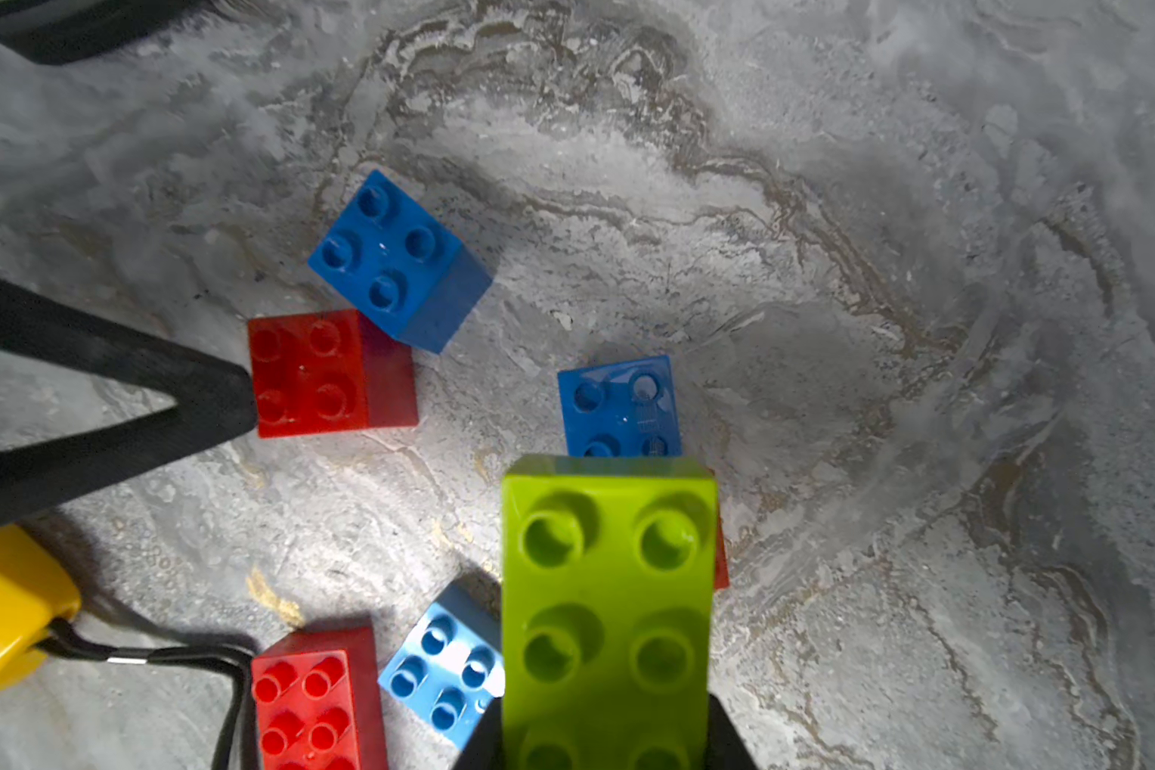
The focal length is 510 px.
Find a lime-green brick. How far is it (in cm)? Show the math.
Position in the image: (609, 526)
Endpoints: (505, 675), (706, 678)
Size in the image = sqrt((706 - 505)^2 + (678 - 675)^2) = 201 px
Physical size: about 3.0 cm
Distance = focal length * physical size / size in the image = 510 * 3.0 / 201 = 7.6 cm
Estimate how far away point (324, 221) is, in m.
0.18
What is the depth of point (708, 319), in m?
0.18
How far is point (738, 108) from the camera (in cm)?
17.5
